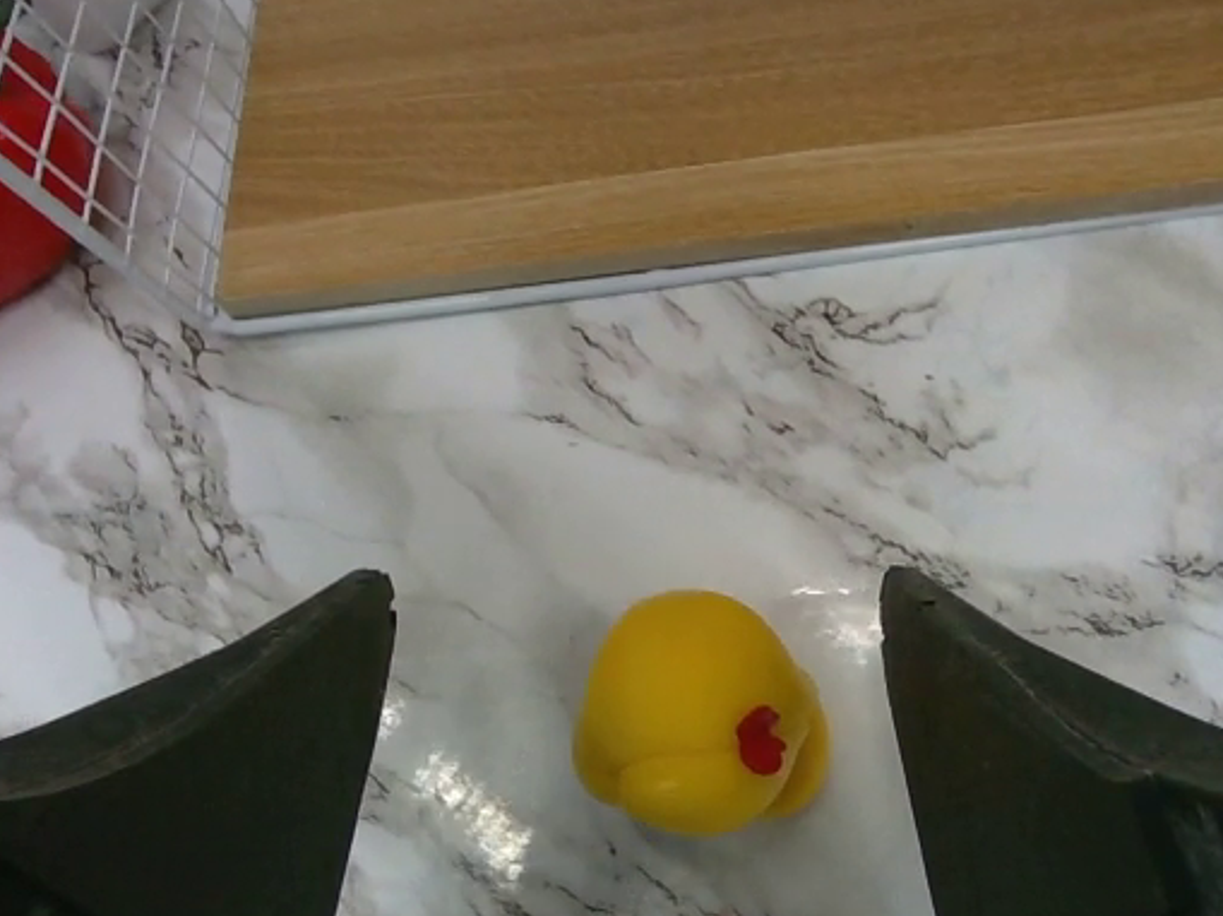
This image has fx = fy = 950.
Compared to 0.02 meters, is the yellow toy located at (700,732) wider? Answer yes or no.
yes
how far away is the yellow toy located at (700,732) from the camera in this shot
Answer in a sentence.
I'd say 0.131 meters.
